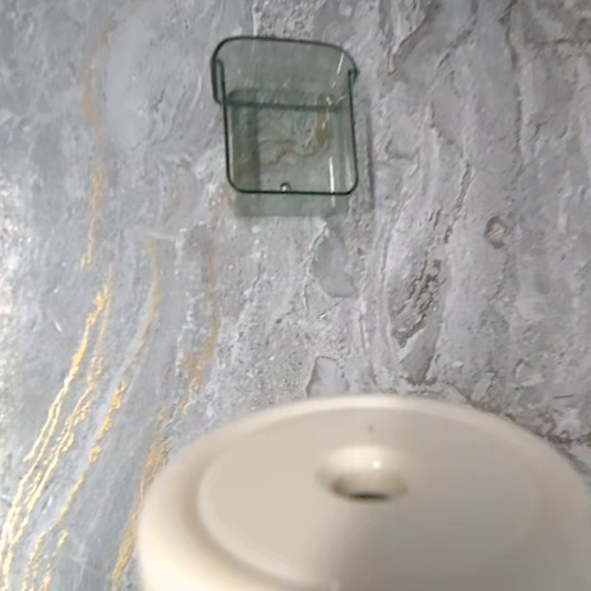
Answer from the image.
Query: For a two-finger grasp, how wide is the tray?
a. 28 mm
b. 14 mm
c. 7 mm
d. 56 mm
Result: d
